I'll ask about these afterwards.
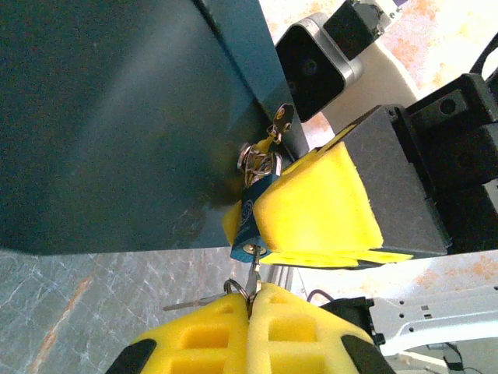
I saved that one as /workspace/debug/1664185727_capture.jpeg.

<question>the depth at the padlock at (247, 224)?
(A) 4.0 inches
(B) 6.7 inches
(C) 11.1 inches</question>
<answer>A</answer>
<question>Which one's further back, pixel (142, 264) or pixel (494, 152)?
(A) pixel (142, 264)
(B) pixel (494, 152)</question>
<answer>A</answer>
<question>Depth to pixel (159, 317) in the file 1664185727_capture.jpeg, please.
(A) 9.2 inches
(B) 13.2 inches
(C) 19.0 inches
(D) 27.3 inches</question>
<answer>A</answer>
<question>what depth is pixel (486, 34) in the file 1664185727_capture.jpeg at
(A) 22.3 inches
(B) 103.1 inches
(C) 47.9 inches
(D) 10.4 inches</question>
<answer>A</answer>
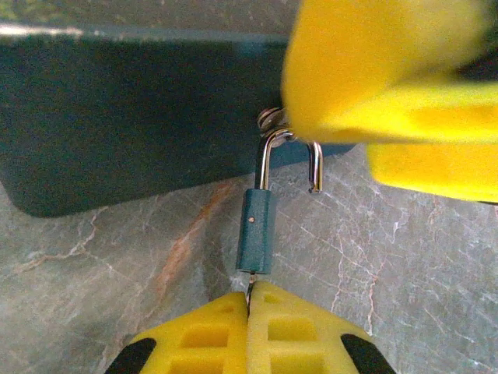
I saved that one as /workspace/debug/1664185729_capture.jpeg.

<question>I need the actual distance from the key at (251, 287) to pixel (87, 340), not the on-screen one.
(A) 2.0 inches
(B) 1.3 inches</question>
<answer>A</answer>
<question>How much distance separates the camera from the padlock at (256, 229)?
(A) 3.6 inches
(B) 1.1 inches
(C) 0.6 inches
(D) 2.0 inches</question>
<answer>A</answer>
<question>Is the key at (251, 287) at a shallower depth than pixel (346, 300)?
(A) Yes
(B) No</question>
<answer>A</answer>
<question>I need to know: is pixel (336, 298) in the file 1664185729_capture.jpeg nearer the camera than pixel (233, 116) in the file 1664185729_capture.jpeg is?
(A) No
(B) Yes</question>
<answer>A</answer>
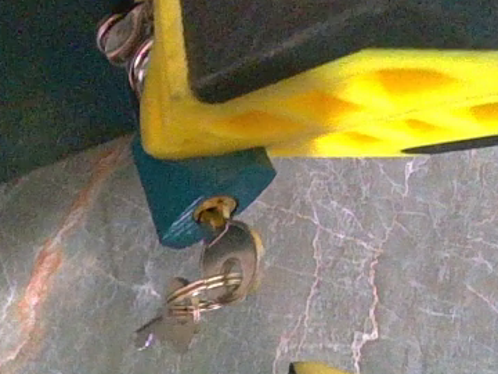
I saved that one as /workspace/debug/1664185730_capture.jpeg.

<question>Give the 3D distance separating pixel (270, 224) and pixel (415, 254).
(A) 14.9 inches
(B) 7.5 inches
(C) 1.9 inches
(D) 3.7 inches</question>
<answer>C</answer>
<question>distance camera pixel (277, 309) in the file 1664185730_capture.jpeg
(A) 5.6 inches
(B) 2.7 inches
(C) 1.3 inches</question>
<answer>A</answer>
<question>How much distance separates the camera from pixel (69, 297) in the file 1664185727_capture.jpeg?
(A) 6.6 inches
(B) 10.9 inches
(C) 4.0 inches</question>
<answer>A</answer>
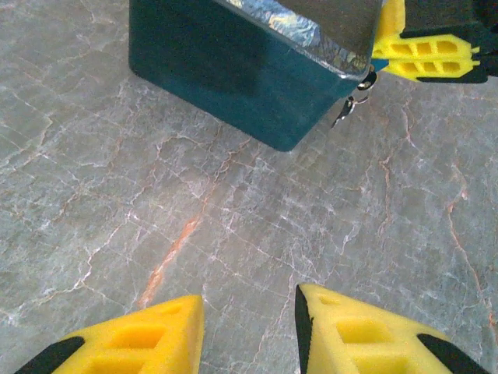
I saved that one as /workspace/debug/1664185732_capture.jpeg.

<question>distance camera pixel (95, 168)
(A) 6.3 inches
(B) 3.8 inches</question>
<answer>A</answer>
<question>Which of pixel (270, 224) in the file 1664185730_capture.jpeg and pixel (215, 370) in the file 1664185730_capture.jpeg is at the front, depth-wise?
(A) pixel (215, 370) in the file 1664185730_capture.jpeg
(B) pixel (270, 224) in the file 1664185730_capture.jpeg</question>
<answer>A</answer>
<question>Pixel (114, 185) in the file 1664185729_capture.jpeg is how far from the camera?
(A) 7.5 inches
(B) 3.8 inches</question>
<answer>B</answer>
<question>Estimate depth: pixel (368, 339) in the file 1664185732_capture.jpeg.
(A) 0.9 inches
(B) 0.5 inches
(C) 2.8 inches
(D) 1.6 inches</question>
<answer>C</answer>
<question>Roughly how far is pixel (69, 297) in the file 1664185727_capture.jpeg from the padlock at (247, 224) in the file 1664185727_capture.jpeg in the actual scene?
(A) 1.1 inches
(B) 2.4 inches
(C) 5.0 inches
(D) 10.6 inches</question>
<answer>C</answer>
